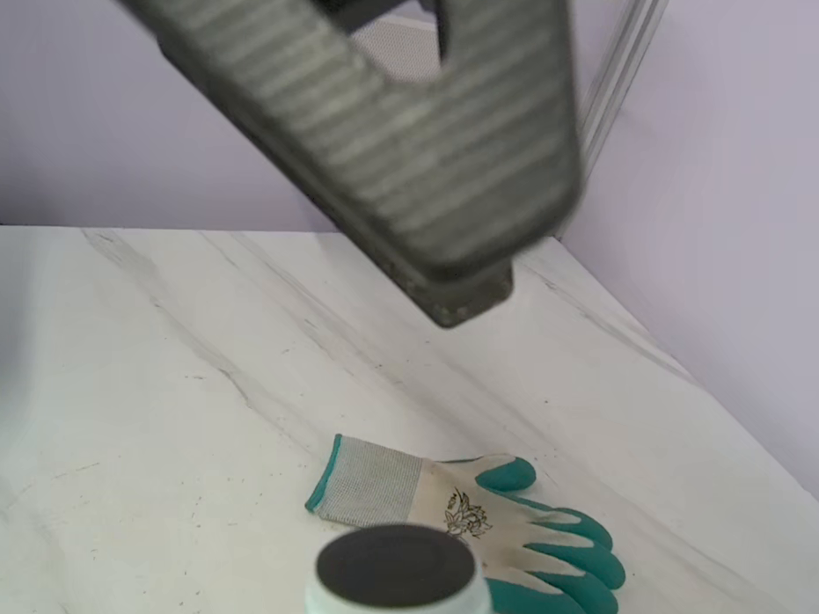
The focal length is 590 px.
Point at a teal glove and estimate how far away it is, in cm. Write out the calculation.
Pixel: (552, 566)
Opposite edges: (334, 441), (612, 590)
Size in the image = √((612 - 334)² + (590 - 441)²) = 315 px
Real size ≈ 22.0 cm
Depth = focal length × real size / size in the image = 590 × 22.0 / 315 = 41.2 cm
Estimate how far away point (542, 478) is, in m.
0.500
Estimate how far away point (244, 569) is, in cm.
37.4
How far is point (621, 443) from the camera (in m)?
0.557
